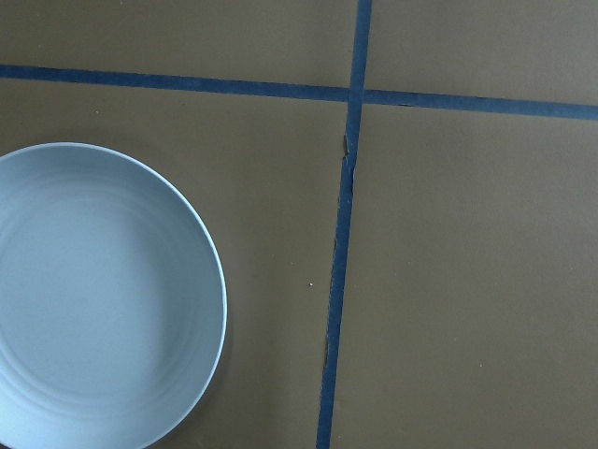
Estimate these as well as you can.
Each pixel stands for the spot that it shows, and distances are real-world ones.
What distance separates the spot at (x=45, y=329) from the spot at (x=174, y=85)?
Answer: 211 mm
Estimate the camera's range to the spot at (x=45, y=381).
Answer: 333 mm
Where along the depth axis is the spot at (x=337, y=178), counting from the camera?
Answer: 318 mm
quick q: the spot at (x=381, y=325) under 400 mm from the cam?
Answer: yes
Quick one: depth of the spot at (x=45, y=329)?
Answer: 332 mm
